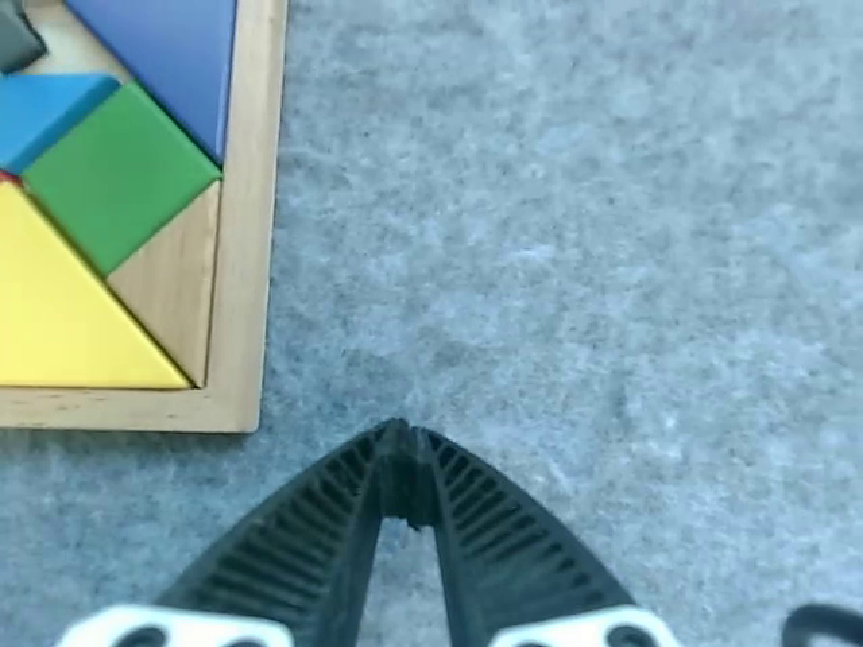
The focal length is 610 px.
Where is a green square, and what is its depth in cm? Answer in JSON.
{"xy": [115, 177], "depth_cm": 14.1}
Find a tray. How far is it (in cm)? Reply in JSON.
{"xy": [258, 202], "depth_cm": 14.2}
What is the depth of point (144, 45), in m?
0.148
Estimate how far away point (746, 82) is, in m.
0.148
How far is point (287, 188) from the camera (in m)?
0.150
